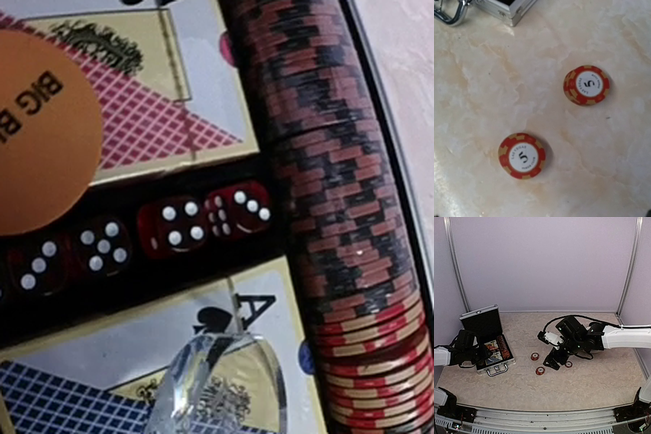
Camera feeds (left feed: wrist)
Comparing how far the spot at <214, 95> and the spot at <28, 372> are from the camera, the nearer is the spot at <28, 372>.
As for the spot at <308, 313> and the spot at <47, 116>, the farther away is the spot at <308, 313>.
Looking at the spot at <207, 110> and the spot at <68, 165>, what sits nearer the lens is the spot at <68, 165>.
Going straight from the spot at <207, 110> to the spot at <28, 372> covers 8.5 centimetres.
In this image, the depth of the spot at <346, 114> is roughly 14.5 centimetres.
The real-world distance between the spot at <47, 116> and the spot at <214, 95> is approximately 5.2 centimetres.
